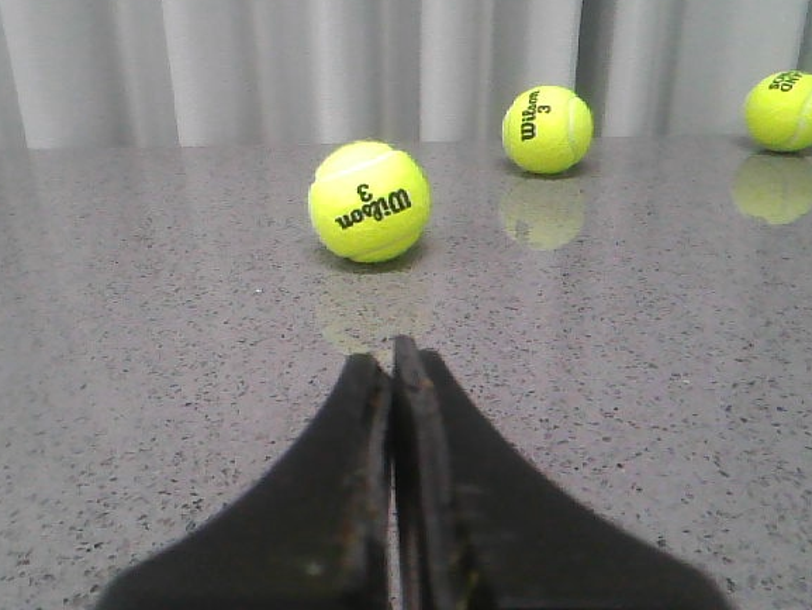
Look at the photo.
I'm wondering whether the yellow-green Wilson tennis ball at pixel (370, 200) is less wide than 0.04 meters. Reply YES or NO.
NO
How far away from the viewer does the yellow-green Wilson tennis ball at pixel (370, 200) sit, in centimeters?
Depth: 33.8 centimeters.
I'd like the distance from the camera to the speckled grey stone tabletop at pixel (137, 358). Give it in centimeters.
That's 28.9 centimeters.
